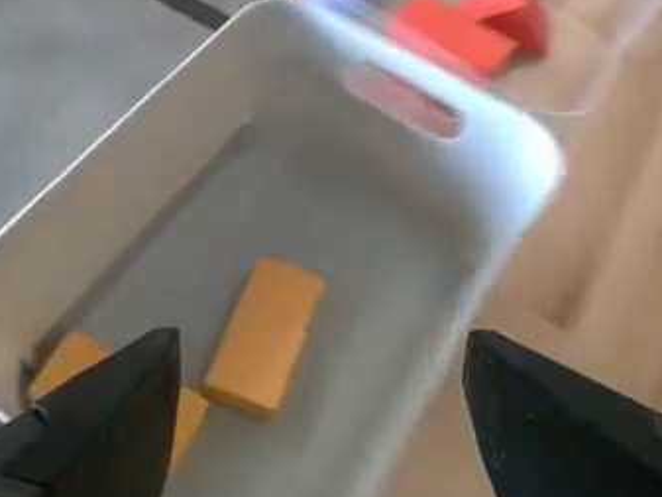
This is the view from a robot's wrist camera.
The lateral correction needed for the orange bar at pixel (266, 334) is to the left.
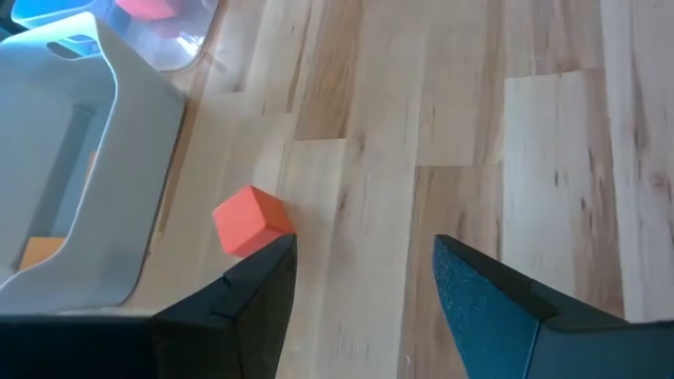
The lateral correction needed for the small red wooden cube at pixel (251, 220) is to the left.
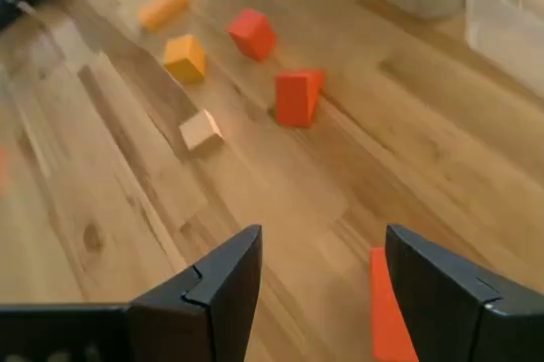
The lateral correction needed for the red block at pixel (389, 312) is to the right.
